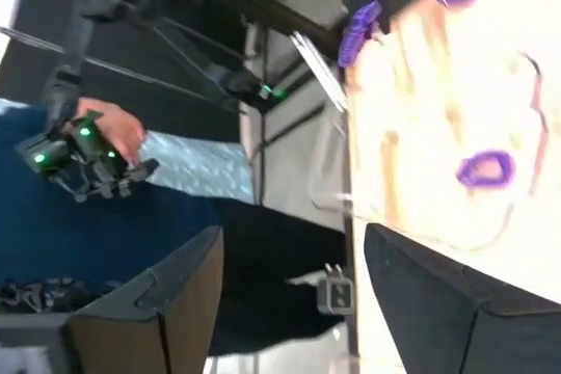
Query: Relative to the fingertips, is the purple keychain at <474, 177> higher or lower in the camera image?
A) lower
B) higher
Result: B) higher
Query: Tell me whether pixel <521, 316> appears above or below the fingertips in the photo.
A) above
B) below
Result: B) below
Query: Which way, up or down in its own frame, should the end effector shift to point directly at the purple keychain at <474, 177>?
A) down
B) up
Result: A) down
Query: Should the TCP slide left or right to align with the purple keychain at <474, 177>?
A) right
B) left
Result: A) right
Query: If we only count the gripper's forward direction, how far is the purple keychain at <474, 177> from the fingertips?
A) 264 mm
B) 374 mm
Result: A) 264 mm
